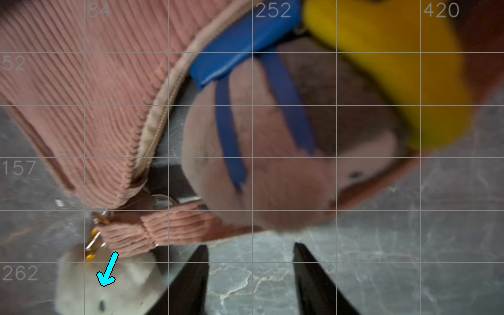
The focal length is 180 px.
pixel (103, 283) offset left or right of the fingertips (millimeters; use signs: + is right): -99
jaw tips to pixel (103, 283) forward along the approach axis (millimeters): 7
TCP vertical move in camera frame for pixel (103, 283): down
